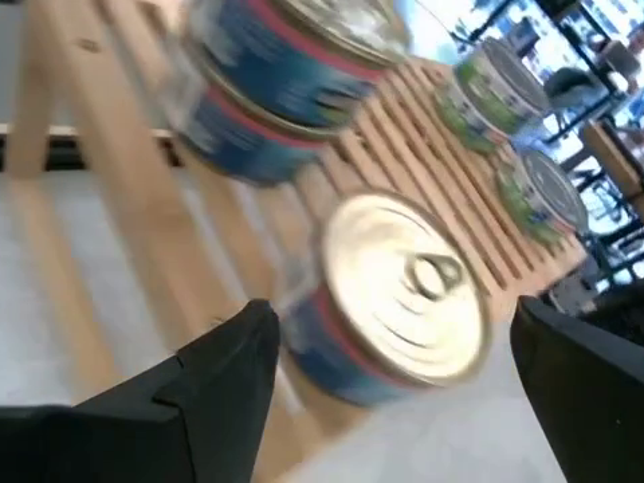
Tell me how far into the scene the gold-topped tin at (393, 302) sits, measured from the camera. [millimetres] Answer in a sentence. -> The depth is 155mm.
What's nearer the camera in this picture, the surface at (215, 152) or the surface at (34, 52)? Answer in a sentence. -> The surface at (215, 152) is in front.
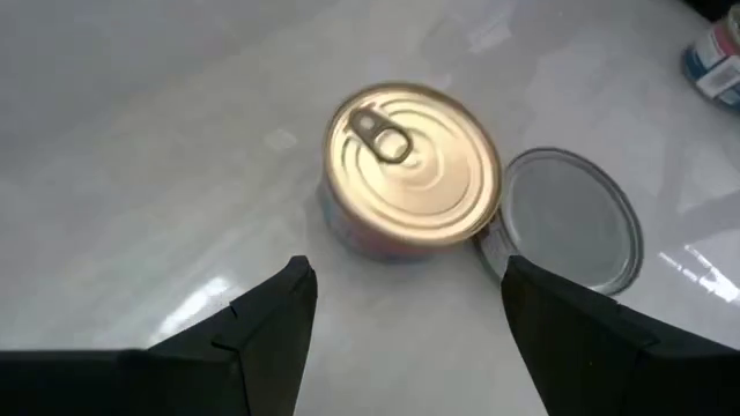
Tell me how far into the scene the gold-topped tin at (413, 168) sits, measured from the camera. [millimetres] Answer in a sentence. -> The depth is 168mm.
What's nearer the camera in this picture, the silver-topped tin at (572, 220) or the surface at (548, 128)? Answer in a sentence. -> The silver-topped tin at (572, 220) is in front.
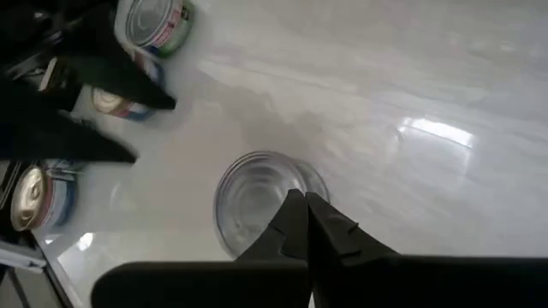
Tell me how far into the scene the surface at (132, 109) sits, measured from the camera. [millimetres] Answer in a sentence. -> The depth is 317mm.
What's nearer the camera in this picture, the can at (253, 201) or the surface at (78, 135)? Answer in a sentence. -> The surface at (78, 135) is in front.
